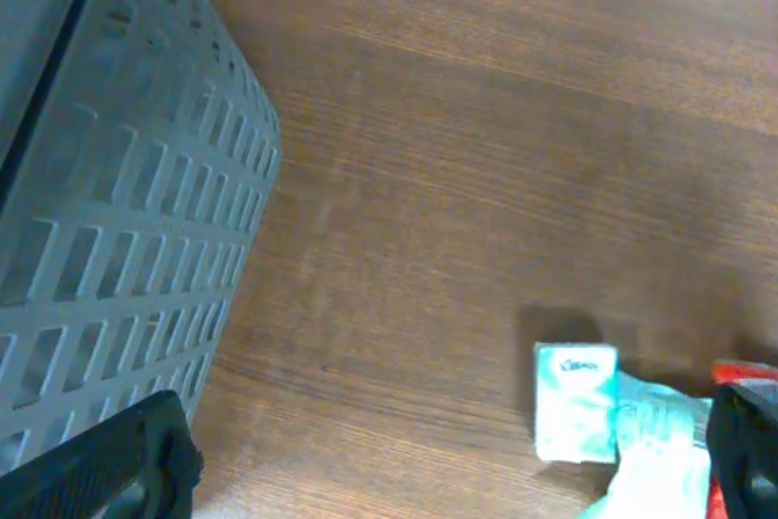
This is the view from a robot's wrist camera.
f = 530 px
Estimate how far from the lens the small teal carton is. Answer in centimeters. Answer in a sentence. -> It's roughly 34.2 cm from the lens.
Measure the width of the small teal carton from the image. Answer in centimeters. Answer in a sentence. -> I'd say 5.3 cm.
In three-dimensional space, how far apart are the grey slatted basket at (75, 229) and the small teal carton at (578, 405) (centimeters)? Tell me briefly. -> 29.0 cm
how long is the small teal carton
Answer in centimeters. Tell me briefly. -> About 7.8 cm.
